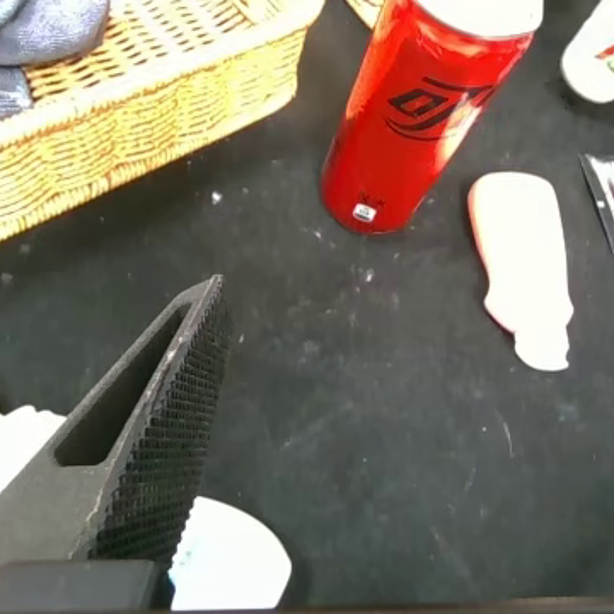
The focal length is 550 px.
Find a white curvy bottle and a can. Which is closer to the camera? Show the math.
White curvy bottle: at (512, 196), depth ≈ 31.9 cm
Can: at (447, 43), depth ≈ 19.1 cm
Comparison: 19.1 < 31.9
Closer to the camera: can
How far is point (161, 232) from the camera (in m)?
0.270
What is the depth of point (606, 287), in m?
0.351
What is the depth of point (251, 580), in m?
0.199
